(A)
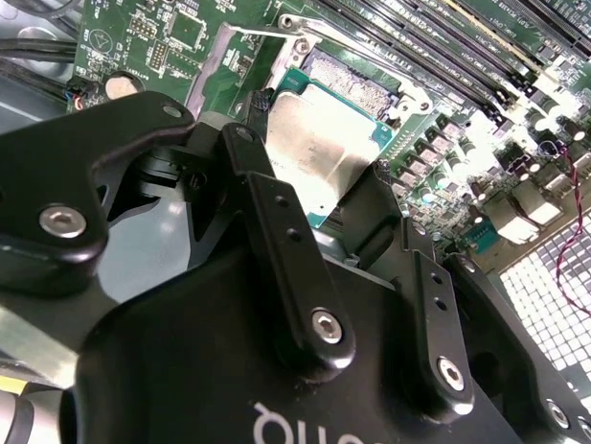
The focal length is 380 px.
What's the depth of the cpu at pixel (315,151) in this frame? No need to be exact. From the lens, the cpu at pixel (315,151) is about 15 centimetres away.
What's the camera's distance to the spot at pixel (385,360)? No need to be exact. Relative to the camera, the spot at pixel (385,360) sits at a depth of 8 centimetres.
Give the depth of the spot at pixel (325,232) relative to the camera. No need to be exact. The camera sees the spot at pixel (325,232) at a depth of 30 centimetres.
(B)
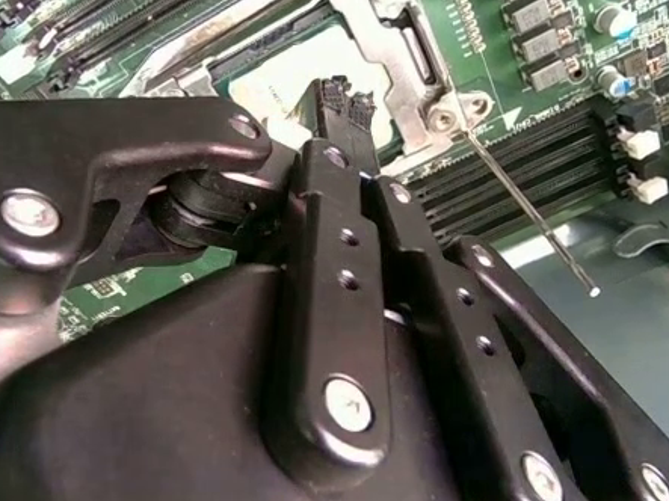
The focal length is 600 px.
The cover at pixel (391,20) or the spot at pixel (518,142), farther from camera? Seen from the camera, of the cover at pixel (391,20) and the spot at pixel (518,142) the further one is the spot at pixel (518,142).
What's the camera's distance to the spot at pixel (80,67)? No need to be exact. The spot at pixel (80,67) has a depth from the camera of 16 centimetres.
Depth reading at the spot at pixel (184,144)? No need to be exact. The spot at pixel (184,144) lies at roughly 10 centimetres from the camera.
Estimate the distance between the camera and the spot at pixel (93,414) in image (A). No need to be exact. The depth of the spot at pixel (93,414) in image (A) is 5 centimetres.
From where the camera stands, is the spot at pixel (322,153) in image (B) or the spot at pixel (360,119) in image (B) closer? From the camera's viewpoint, the closer of the spot at pixel (322,153) in image (B) and the spot at pixel (360,119) in image (B) is the spot at pixel (322,153) in image (B).
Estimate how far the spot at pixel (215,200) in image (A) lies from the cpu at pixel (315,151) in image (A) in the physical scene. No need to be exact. A straight line from the cpu at pixel (315,151) in image (A) to the spot at pixel (215,200) in image (A) would be 5 centimetres long.
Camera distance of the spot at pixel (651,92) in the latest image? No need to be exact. The spot at pixel (651,92) in the latest image has a depth from the camera of 20 centimetres.
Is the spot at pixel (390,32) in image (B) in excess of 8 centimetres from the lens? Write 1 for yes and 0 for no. 1
